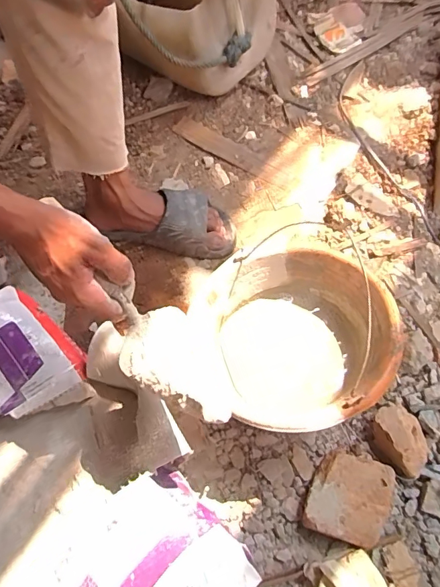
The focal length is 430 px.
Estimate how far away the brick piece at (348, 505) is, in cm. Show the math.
Edge pixels: (364, 457), (335, 539)
True span ~ 11.3 cm
Apparent span = sqrt((364 - 335)**2 + (539 - 457)**2) = 87 px
Distance = focal length * true span / apparent span = 430 * 11.3 / 87 = 55.9 cm
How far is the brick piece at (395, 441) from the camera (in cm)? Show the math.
Edge pixels: (398, 404), (399, 473)
True span ~ 9.5 cm
Apparent span = sqrt((399 - 398)**2 + (473 - 404)**2) = 69 px
Distance = focal length * true span / apparent span = 430 * 9.5 / 69 = 59.2 cm
